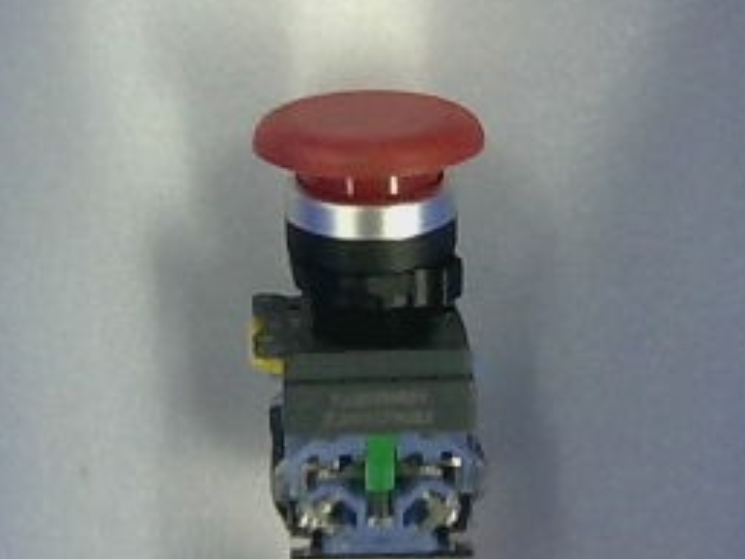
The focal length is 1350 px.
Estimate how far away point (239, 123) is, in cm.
24.8
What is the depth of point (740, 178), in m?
0.252
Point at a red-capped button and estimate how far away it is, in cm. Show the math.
Location: (375, 143)
Endpoints: (253, 146), (479, 146)
Apparent size = 479 - 253 = 226 px
True size: about 3.7 cm
Distance from the camera = focal length * true size / apparent size = 1350 * 3.7 / 226 = 22.1 cm
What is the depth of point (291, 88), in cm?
24.7
